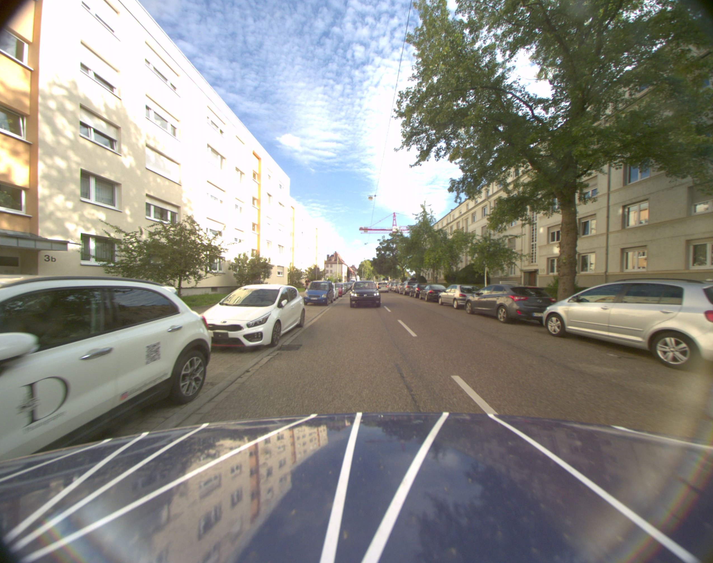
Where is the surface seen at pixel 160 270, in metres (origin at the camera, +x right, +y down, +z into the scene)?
(-9.28, -0.49, 12.28)

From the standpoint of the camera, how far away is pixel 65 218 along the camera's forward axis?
1066 centimetres

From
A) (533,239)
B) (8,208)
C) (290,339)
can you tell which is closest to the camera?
(290,339)

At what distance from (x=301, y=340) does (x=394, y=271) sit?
71128mm

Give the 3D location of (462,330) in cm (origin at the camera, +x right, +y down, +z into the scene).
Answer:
(339, 156, 804)

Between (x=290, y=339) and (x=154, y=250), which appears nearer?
(x=290, y=339)

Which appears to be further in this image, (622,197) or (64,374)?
(622,197)

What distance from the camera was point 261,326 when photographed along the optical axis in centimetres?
572

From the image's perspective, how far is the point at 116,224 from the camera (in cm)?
1270

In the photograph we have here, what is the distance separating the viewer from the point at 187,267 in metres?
13.1

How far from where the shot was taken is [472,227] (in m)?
42.6

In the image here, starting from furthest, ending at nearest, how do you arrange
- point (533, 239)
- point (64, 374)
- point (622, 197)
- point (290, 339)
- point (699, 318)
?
point (533, 239)
point (622, 197)
point (290, 339)
point (699, 318)
point (64, 374)

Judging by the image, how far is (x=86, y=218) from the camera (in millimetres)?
11425

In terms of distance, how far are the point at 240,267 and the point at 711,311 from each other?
2382 cm

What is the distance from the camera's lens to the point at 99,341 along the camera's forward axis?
226cm

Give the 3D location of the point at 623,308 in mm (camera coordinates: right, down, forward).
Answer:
(5607, 575, 5277)

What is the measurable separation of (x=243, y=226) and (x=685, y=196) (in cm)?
3101

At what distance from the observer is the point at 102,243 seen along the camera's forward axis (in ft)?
41.2

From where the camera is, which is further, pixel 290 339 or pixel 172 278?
pixel 172 278

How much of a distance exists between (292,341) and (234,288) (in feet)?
59.3

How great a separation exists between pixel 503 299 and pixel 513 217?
839 centimetres

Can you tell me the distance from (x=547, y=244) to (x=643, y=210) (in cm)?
709

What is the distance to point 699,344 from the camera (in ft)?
12.9
